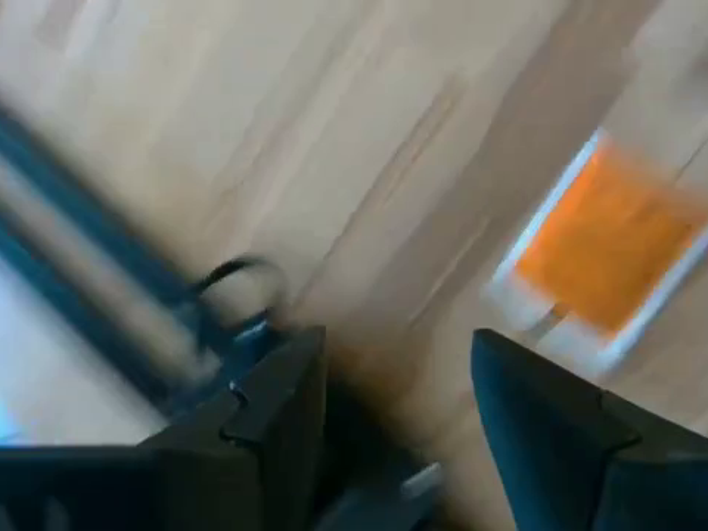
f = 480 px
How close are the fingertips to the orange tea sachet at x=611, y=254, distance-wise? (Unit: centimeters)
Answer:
14.7 cm.
